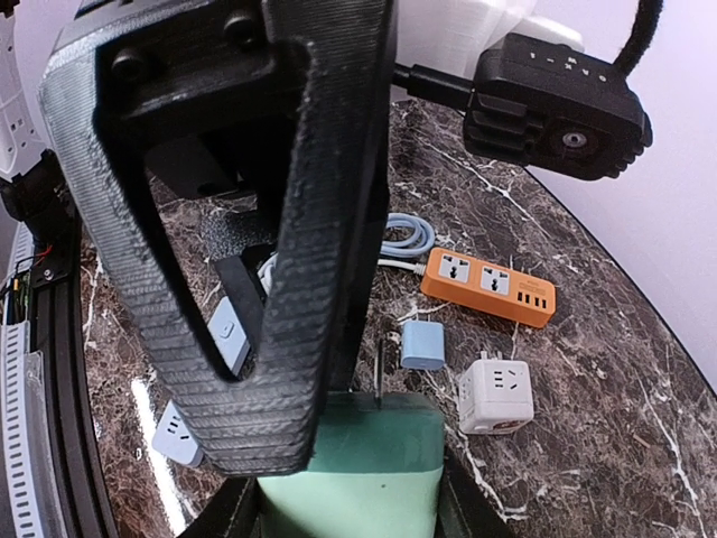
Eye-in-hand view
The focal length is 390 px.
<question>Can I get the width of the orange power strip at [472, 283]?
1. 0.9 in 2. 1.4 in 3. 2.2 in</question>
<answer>3</answer>
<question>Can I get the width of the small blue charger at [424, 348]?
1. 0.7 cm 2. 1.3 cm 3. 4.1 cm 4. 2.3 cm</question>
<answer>3</answer>
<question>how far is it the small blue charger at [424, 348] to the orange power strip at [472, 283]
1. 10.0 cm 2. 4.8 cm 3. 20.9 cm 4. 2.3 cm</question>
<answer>1</answer>
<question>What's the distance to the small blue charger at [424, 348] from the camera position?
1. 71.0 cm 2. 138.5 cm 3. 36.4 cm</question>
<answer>3</answer>
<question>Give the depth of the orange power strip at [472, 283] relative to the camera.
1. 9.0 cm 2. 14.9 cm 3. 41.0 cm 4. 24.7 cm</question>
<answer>3</answer>
